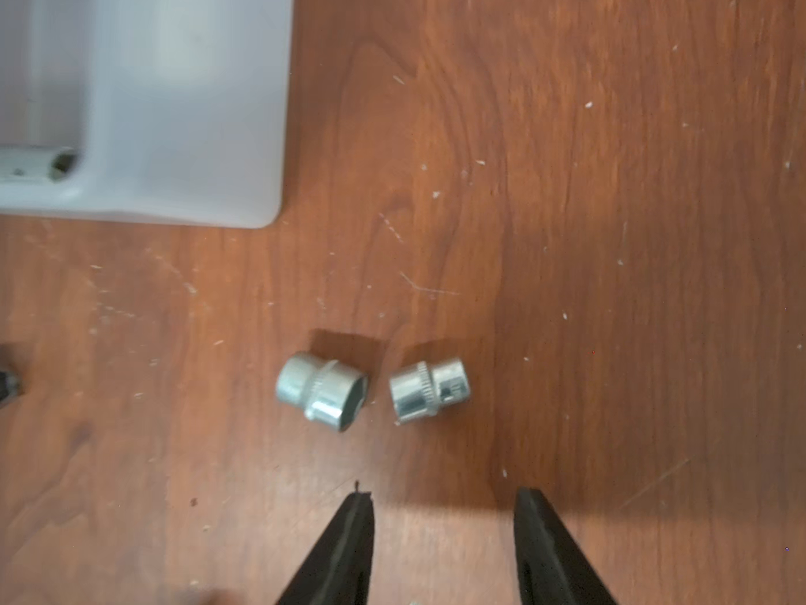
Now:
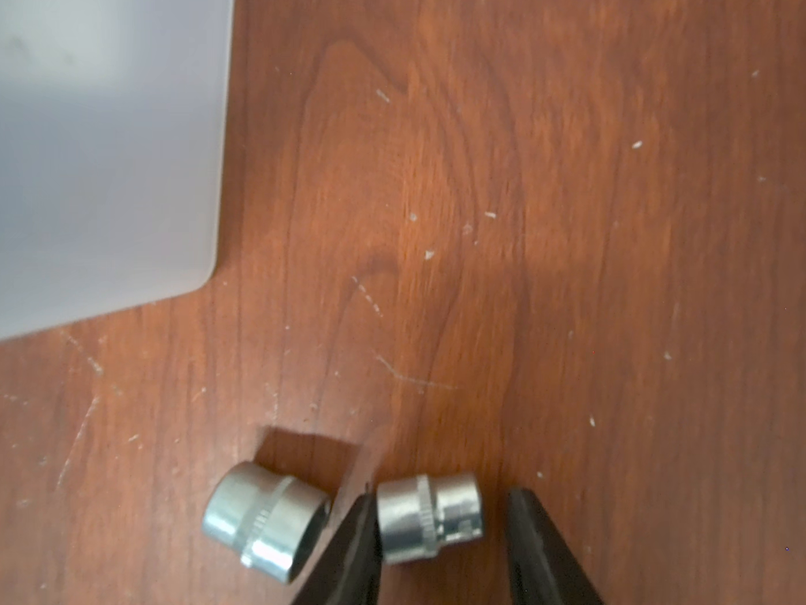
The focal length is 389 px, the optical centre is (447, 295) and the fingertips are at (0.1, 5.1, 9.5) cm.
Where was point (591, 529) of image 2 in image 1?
[568, 400]
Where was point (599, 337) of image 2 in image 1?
[567, 250]
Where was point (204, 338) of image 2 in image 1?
[271, 265]
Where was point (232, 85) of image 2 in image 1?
[291, 78]
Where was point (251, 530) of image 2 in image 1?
[310, 394]
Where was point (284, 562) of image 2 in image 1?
[335, 413]
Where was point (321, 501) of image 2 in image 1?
[360, 376]
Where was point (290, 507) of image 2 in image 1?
[337, 377]
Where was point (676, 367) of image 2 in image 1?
[627, 270]
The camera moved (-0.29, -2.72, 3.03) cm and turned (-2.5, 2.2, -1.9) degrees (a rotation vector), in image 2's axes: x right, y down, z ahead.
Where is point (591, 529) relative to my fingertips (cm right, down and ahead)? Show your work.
In image 1: (568, 400)
Lens distortion: small
Without the rotation = (568, 400) rotated by (2.5, -2.2, 1.9) degrees = (547, 385)
Parallax in y = 385 − 529 = -144 px
Pixels from centre = 385 − 295 = 90 px
Depth = (focal length × move down − pixels from centre × move ahead) ÷ parallax = (389 × (-2.72) − 90 × 3.03) ÷ (-144) = (-1058.08 − 272.7) ÷ (-144) = -1330.78 ÷ (-144) = 9.2 cm
Right of the camera ≈ 3.4 cm
Down from the camera ≈ 5.2 cm
From the fingertips = (right, down, depth) − fingertips = (3.4, 5.2, 9.2) − (0.1, 5.1, 9.5) = (3.3, 0.1, -0.3) cm
Between the fingers? maybe
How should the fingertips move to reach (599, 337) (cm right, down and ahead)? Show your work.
In image 1: (567, 250)
Lens distortion: small
Without the rotation = (567, 250) rotated by (2.5, -2.2, 1.9) degrees = (553, 237)
Parallax in y = 237 − 337 = -100 px
Pixels from centre = 237 − 295 = -58 px
Depth = (focal length × move down − pixels from centre × move ahead) ÷ parallax = (389 × (-2.72) − (-58) × 3.03) ÷ (-100) = (-1058.08 − (-175.74)) ÷ (-100) = -882.34 ÷ (-100) = 8.8 cm
Right of the camera = (x − centre x) × depth ÷ focal length = (599 − 447) × 8.8 ÷ 389 = 3.4 cm
Down from the camera = (y − centre y) × depth ÷ focal length = (337 − 295) × 8.8 ÷ 389 = 1.0 cm
From the fingertips = (right, down, depth) − fingertips = (3.4, 1.0, 8.8) − (0.1, 5.1, 9.5) = (3.3, -4.1, -0.7) cm
Between the fingers? no
